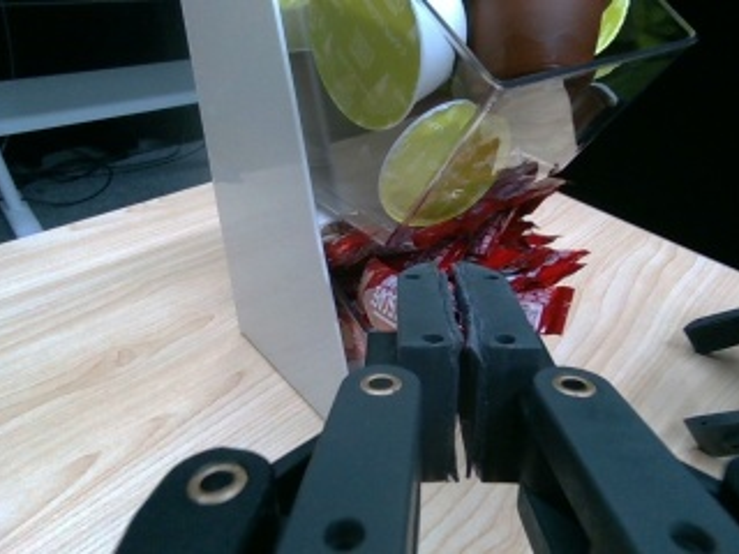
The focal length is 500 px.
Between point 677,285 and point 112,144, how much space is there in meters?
2.071

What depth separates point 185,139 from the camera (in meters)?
2.046

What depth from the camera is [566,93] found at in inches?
6.07

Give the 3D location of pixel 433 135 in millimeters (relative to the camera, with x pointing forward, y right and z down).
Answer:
(153, 20, -44)

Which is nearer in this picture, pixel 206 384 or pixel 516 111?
pixel 516 111

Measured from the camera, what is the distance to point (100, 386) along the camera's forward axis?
298 mm

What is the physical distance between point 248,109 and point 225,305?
178 millimetres

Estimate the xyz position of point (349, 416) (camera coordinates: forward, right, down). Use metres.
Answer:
(0.064, -0.002, 0.018)

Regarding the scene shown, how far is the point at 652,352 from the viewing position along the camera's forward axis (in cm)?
33.5

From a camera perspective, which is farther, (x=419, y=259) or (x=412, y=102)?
(x=419, y=259)

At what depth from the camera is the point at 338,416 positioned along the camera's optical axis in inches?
2.54

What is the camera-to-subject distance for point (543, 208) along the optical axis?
490mm

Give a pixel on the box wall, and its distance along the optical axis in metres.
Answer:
(255, 197), 0.240 metres

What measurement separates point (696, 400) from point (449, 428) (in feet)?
0.979

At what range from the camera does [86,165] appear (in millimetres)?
1834

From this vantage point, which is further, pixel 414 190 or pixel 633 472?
pixel 414 190

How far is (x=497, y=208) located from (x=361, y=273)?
0.218ft

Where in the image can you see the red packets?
[509, 248]

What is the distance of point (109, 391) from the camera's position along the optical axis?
295mm
